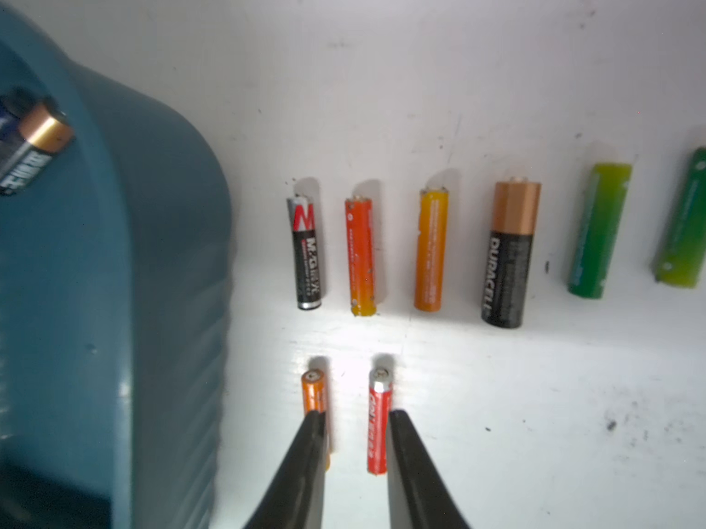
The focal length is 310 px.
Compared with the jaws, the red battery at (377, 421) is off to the right.
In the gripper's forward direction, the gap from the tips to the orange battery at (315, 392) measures 1 inch.
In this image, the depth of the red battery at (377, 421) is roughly 5 inches.
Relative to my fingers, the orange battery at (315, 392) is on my left.
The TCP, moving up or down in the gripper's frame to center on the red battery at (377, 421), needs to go 1 inch down.
